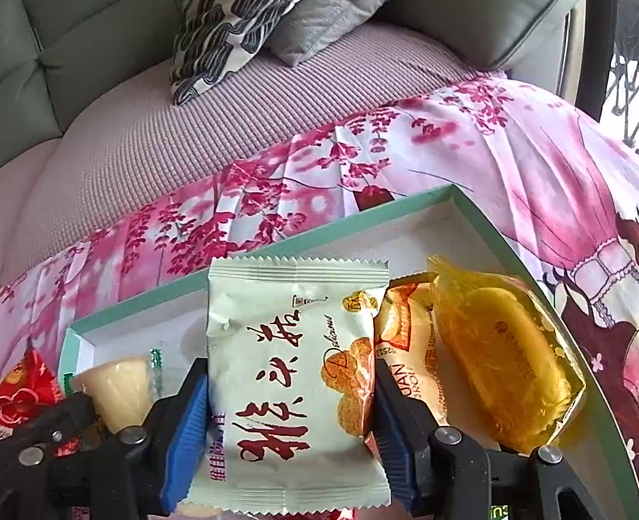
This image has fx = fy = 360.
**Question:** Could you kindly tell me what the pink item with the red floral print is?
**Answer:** It is a piece of printed fabric, like a cloth or blanket.

**Question:** depth of point (142, 402)
Use m.
**Answer:** 0.125 m

**Question:** Taking 0.08 m as the threshold, is the orange-yellow wrapped cake at (507, 362) beyond it from the camera? True or false?
**Answer:** True

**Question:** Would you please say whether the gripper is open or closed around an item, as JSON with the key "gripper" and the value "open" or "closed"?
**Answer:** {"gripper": "closed"}

**Question:** Tell me the distance from the viewpoint to the cream-white snack packet at (290, 386). Use m.
**Answer:** 0.102 m

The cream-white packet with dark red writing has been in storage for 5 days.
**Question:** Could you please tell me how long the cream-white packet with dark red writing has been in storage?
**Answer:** 5 days

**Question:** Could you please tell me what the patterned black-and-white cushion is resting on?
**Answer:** The patterned cushion is resting on the sofa.

